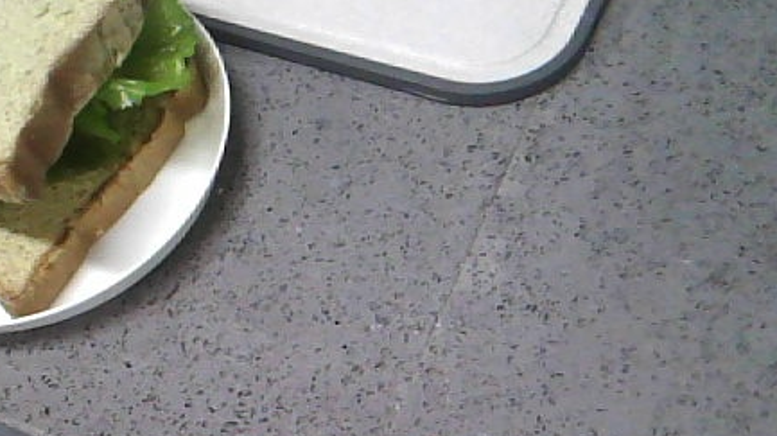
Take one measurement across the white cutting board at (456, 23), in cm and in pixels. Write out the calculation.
Real size ≈ 16.6 cm
Edges: (209, 23), (596, 23)
Size in pixels = 596 - 209 = 387 px
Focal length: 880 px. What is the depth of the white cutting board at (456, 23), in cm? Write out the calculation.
Depth = focal length * real size / size in pixels = 880 * 16.6 / 387 = 37.7 cm
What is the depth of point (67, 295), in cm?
34.6
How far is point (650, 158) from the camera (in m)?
0.341
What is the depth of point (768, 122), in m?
0.340
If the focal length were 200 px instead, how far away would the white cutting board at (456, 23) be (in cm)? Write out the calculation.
Depth = focal length * real size / size in pixels = 200 * 16.6 / 387 = 8.6 cm
